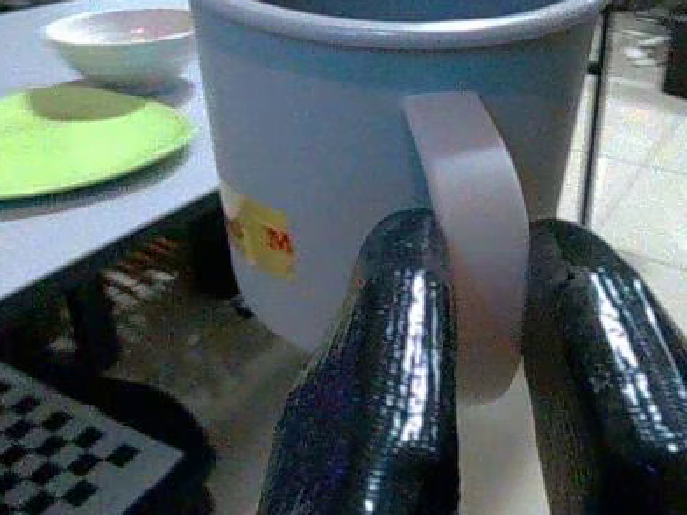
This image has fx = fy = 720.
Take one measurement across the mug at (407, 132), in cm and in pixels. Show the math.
Real size ≈ 6.9 cm
Edge pixels: (203, 79), (561, 173)
Apparent size = sqrt((561 - 203)^2 + (173 - 79)^2) = 370 px
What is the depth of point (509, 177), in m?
0.094
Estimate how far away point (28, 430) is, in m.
0.816
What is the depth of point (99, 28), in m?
0.701
